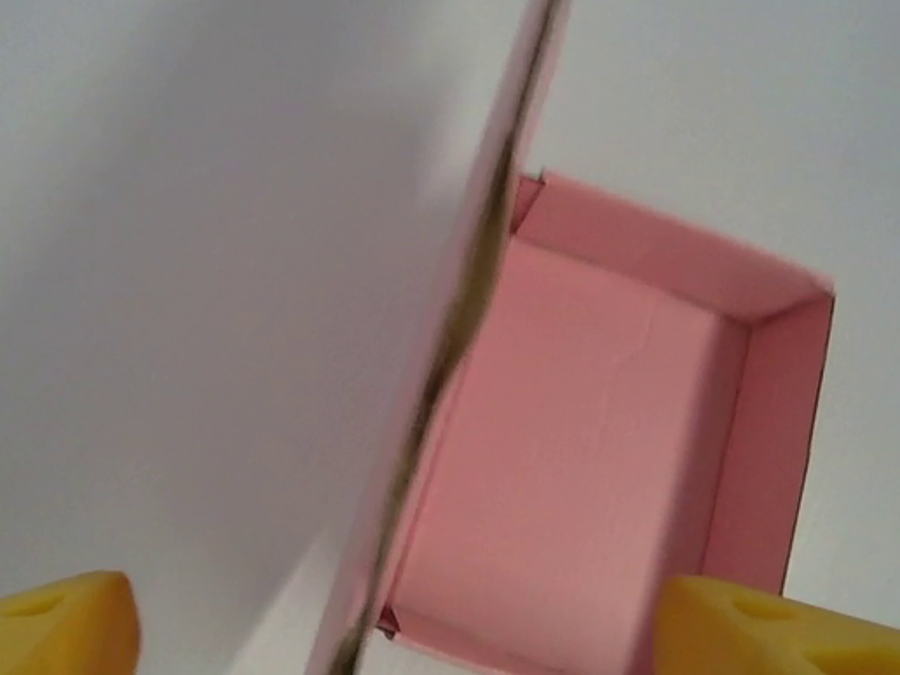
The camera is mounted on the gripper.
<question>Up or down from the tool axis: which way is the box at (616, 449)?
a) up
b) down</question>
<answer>b) down</answer>
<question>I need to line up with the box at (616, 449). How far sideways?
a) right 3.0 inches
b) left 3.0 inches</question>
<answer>a) right 3.0 inches</answer>
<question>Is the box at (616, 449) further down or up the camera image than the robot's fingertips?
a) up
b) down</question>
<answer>a) up</answer>
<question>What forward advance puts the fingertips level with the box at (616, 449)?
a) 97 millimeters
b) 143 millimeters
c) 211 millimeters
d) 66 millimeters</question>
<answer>b) 143 millimeters</answer>
